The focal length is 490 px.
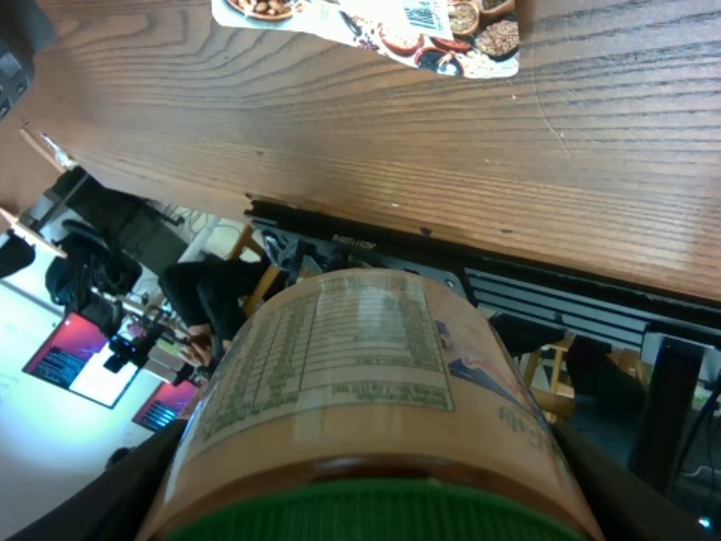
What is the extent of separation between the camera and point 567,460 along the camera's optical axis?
0.247 ft

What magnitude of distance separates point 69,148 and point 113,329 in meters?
2.07

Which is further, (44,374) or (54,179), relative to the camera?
(44,374)

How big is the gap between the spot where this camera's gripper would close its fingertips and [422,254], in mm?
307

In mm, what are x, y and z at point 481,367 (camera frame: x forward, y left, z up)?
(79, -20, -16)

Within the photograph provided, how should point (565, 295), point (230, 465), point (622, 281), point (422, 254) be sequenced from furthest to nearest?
point (422, 254) > point (565, 295) > point (622, 281) > point (230, 465)

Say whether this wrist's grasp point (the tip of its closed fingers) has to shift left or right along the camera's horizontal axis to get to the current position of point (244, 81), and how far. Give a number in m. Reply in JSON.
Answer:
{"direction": "left", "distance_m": 0.085}

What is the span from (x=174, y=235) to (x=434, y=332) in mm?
3728

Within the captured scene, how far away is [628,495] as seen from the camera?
64 millimetres

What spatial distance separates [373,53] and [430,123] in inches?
2.01

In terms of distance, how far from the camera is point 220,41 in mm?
317

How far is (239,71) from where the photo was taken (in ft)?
1.09

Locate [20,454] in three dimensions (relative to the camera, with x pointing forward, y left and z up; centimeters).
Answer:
(357.2, 243.1, -131.7)

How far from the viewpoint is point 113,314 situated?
2629mm

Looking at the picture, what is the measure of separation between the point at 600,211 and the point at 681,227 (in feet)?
0.14

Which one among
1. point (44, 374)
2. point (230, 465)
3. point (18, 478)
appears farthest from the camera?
point (18, 478)

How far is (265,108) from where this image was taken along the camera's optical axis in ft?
1.17

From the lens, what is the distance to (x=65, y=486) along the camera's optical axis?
3.64m

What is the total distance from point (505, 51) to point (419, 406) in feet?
0.58

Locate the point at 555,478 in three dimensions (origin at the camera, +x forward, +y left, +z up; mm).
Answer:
(64, -26, -28)

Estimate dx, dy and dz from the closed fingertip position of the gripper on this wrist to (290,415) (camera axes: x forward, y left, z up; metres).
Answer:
(-0.028, 0.013, 0.015)

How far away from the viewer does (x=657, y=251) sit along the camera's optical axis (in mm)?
272

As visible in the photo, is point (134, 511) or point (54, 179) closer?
point (134, 511)

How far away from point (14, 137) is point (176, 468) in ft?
2.56

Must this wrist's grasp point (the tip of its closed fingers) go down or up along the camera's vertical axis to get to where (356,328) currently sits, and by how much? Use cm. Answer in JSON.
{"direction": "up", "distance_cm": 2.4}

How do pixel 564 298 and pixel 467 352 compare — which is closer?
pixel 467 352

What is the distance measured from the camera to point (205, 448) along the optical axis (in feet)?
0.22
